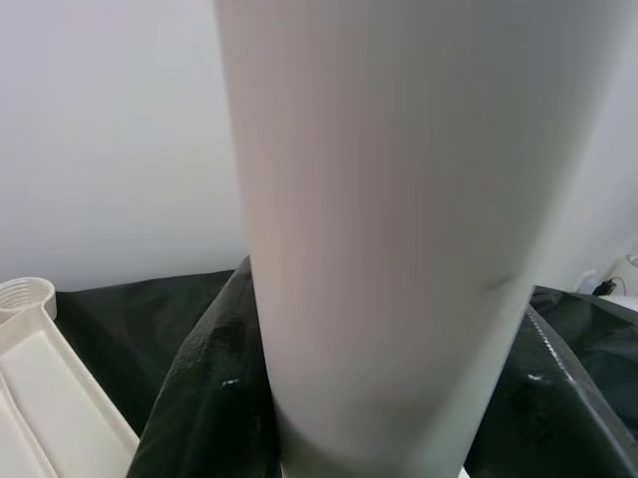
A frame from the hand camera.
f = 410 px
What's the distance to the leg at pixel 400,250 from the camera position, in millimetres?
55 mm
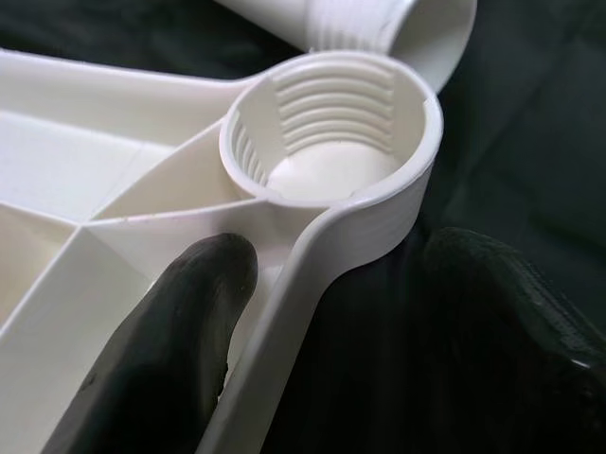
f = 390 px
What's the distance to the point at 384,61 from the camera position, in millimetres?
108 mm
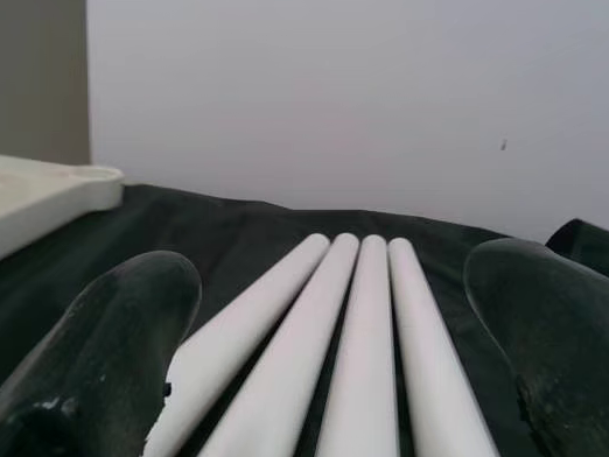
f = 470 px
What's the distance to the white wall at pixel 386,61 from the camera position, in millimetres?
532 mm
